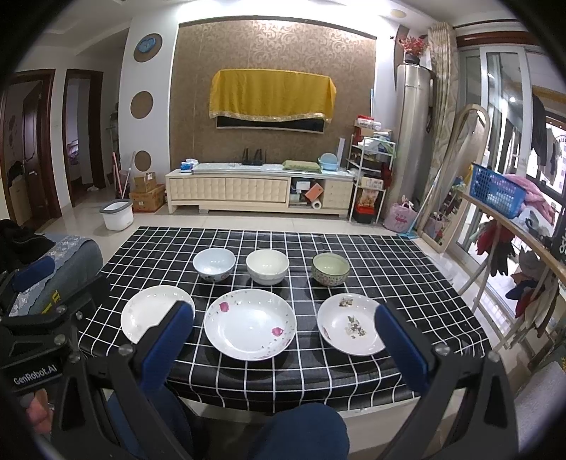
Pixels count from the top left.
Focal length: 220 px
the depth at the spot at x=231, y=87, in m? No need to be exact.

Estimated at 1.61 m.

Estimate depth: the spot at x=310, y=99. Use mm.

It's about 1712 mm away.

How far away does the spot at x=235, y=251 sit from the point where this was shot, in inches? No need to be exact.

Roughly 27 in from the viewpoint.

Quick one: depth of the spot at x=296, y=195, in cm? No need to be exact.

That's 195 cm.

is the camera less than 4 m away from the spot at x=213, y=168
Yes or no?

Yes

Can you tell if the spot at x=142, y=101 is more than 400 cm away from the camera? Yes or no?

No

